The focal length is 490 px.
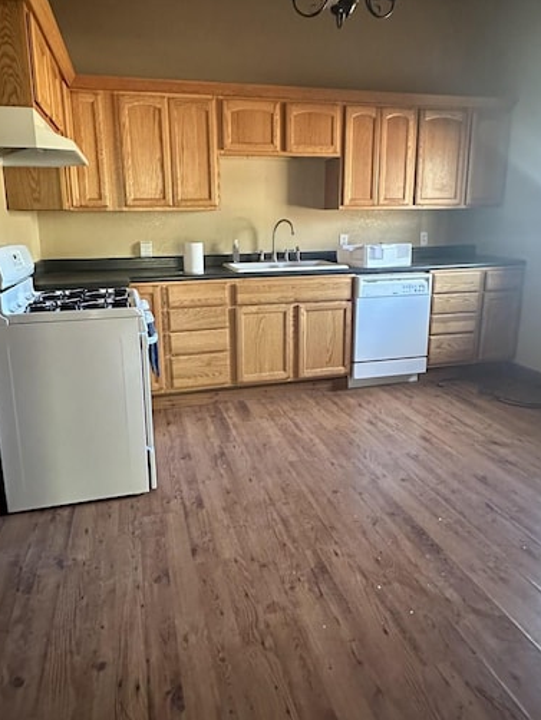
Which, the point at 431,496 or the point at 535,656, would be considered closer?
the point at 535,656

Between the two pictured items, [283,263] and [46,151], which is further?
[283,263]

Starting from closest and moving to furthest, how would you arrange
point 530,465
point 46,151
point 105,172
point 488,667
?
point 488,667, point 46,151, point 530,465, point 105,172

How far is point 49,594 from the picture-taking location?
1843 millimetres

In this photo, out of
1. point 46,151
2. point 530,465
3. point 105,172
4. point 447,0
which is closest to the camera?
point 46,151

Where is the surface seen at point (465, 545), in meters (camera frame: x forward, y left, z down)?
(2.12, -0.79, 0.75)

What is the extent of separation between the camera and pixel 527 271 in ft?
13.4

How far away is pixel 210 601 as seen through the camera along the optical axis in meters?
1.81

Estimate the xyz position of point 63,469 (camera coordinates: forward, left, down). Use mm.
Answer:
(2328, 972, 501)

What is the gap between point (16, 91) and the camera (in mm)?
1931

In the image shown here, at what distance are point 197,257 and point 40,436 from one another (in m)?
1.84

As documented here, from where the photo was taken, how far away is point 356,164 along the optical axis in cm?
382

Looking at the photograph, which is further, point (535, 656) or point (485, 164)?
point (485, 164)

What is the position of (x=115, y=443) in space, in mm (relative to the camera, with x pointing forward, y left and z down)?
(2364, 742, 386)

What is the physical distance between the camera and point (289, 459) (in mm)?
2838

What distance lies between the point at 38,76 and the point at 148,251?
182 cm

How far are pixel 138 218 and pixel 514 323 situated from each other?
322 centimetres

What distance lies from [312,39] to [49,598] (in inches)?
163

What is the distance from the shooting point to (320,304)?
3.72 m

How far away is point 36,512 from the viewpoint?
92.0 inches

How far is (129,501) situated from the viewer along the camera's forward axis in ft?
7.96

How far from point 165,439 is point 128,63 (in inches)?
110

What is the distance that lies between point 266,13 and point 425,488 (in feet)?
11.9
